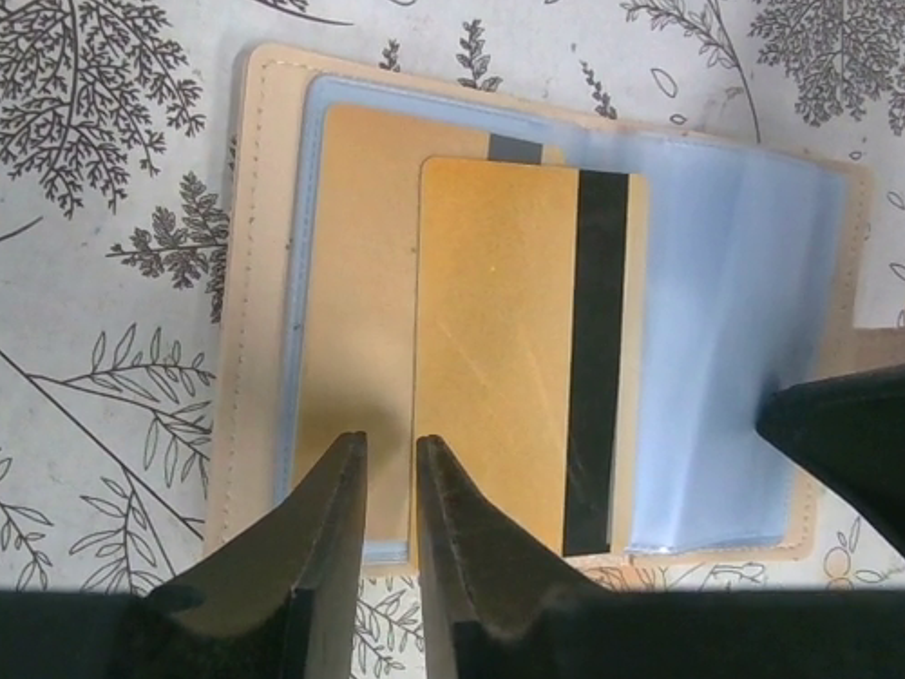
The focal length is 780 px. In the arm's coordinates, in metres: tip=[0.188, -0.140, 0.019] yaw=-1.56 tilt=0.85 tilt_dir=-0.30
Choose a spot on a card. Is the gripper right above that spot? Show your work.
Card: at (531, 270)
Spot straight below the gripper: (375, 443)
Error right in the picture ≈ 0.034 m
Error up in the picture ≈ 0.036 m
Picture right, in the arm's axes = (cos(yaw), sin(yaw)) = (cos(-1.56), sin(-1.56)) = (0.011, -1.000)
Picture up, in the arm's axes = (-sin(yaw), cos(yaw)) = (1.000, 0.011)
Move = error right × picture right + error up × picture up = 0.034 × (0.011, -1.000) + 0.036 × (1.000, 0.011) = (0.036, -0.034) m
Goal = tip + move = (0.188, -0.140) + (0.036, -0.034) = (0.224, -0.174) m
Length of the move = √(0.036² + (-0.034)²) = 0.050 m
Lined up (within 0.02 m)? 0.050 ≥ 0.02, so no
